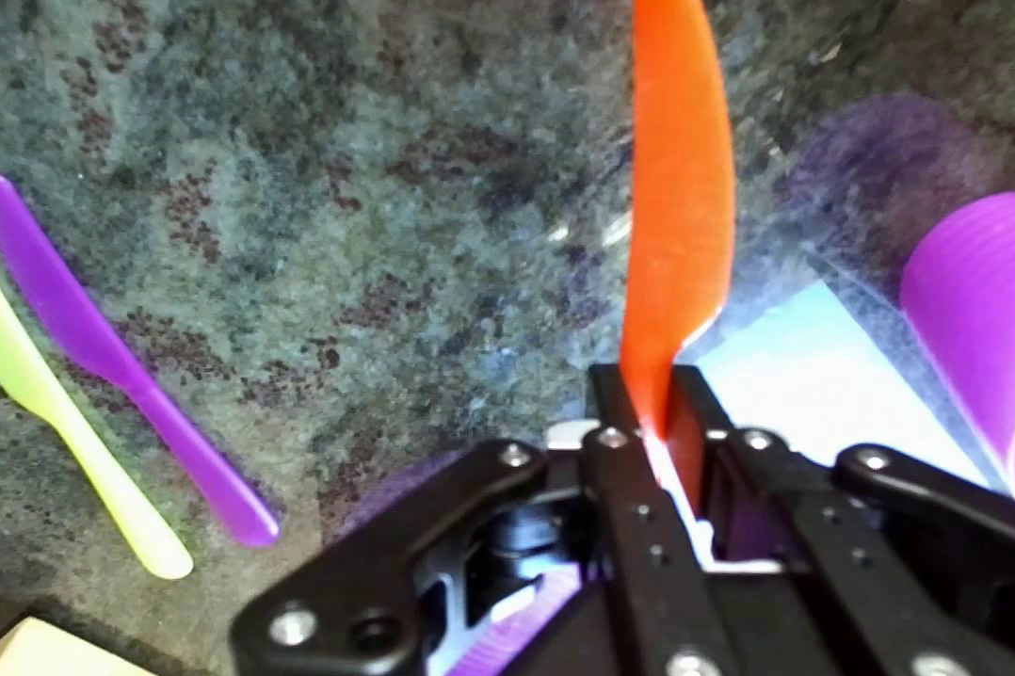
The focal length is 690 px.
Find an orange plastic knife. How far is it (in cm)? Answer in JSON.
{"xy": [680, 169], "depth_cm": 14.6}
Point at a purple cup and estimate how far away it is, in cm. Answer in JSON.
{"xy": [973, 311], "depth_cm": 19.2}
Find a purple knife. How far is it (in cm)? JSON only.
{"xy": [130, 373], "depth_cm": 25.5}
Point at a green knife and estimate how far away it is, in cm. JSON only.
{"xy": [41, 394], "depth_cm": 26.1}
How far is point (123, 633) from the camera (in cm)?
34.6
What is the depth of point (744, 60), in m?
0.199
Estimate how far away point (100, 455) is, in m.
0.278
